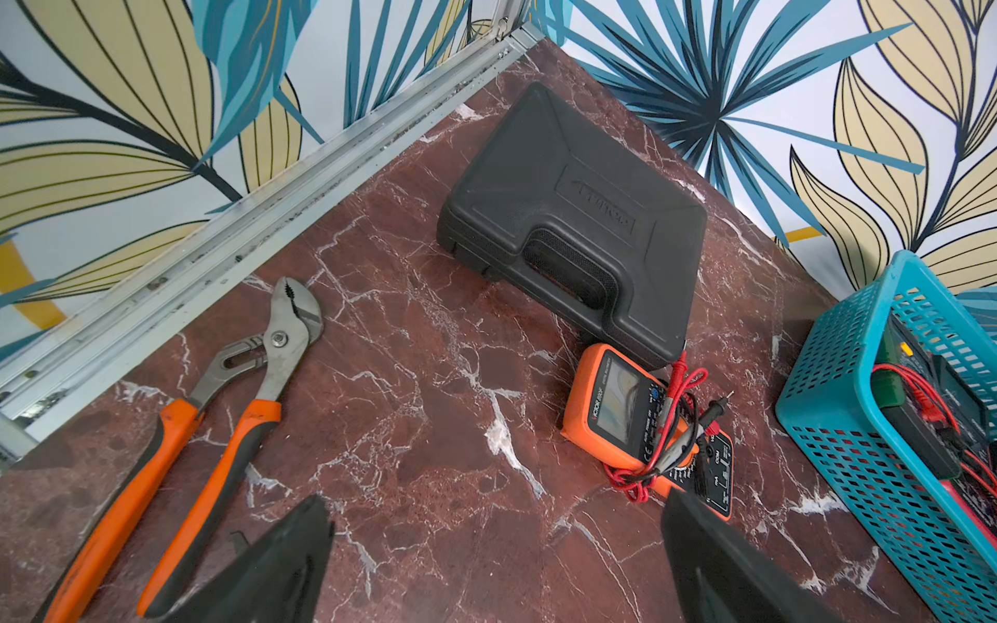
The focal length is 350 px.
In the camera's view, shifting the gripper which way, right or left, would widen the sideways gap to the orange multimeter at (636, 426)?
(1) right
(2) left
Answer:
2
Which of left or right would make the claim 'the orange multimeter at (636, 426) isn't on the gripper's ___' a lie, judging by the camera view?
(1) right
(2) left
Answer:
1
